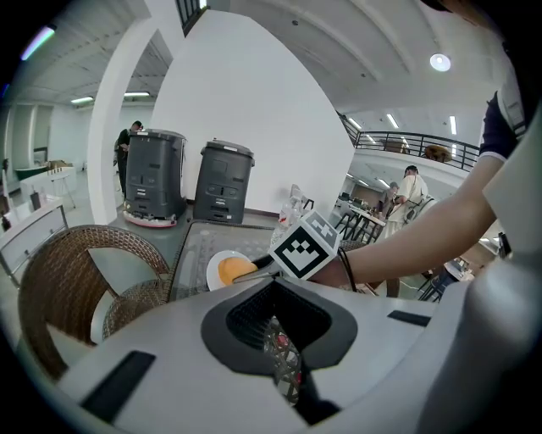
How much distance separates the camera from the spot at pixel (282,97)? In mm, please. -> around 1628 mm
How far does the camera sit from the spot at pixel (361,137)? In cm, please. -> around 418 cm
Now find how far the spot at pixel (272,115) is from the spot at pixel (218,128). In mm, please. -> around 868 mm
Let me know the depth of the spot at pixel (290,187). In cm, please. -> around 246 cm
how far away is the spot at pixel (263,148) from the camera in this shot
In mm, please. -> around 1948 mm
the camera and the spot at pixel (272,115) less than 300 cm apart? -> yes
